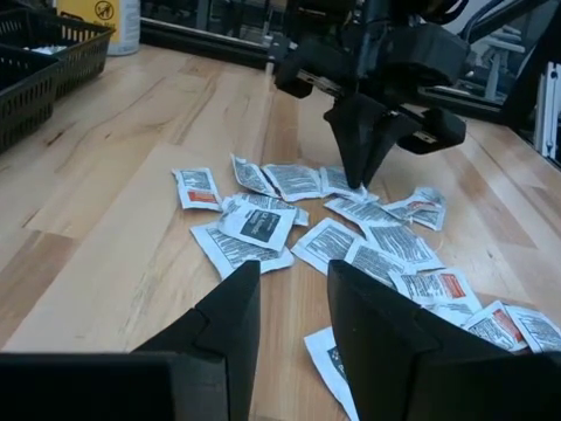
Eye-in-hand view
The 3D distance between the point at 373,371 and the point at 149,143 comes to 12.4 inches.
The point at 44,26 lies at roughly 17.3 inches from the camera.
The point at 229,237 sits 10.1 inches from the camera.
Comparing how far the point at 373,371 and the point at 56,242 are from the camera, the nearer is the point at 373,371.
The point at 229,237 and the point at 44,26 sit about 15.4 inches from each other.
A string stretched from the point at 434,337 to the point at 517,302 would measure 10.2 inches.
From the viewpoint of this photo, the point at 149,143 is 13.5 inches away.
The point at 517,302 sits 10.8 inches from the camera.
